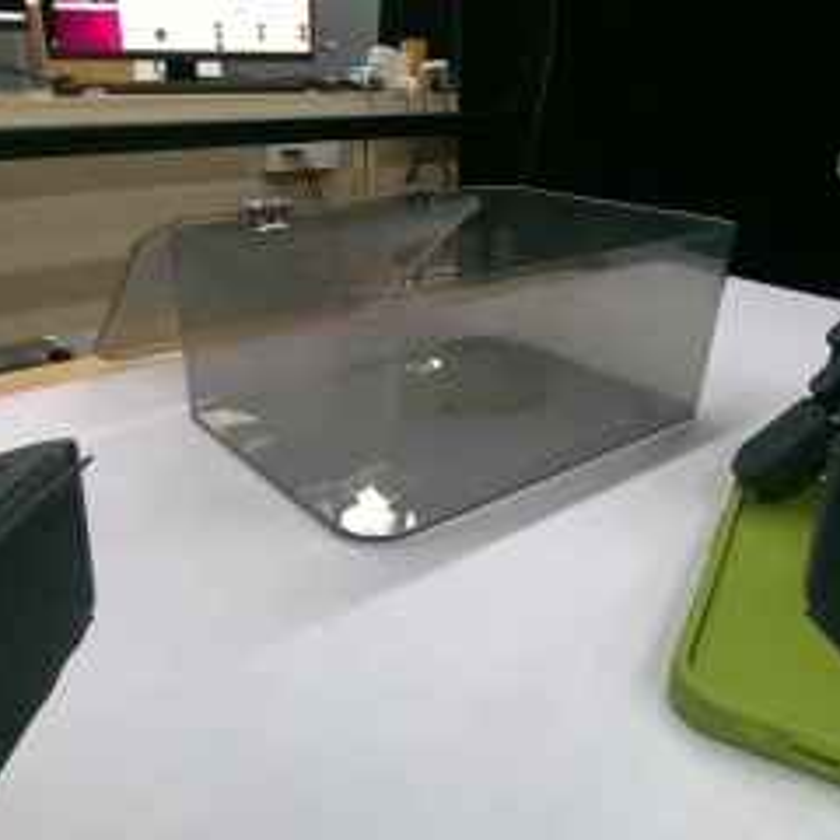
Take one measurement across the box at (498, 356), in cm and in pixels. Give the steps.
Physical size ≈ 25.5 cm
Opposite edges: (188, 379), (708, 342)
Size in pixels = √((708 - 188)² + (379 - 342)²) = 521 px
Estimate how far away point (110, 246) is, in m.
1.45
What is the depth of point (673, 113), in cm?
146.9
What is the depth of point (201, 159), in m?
1.49
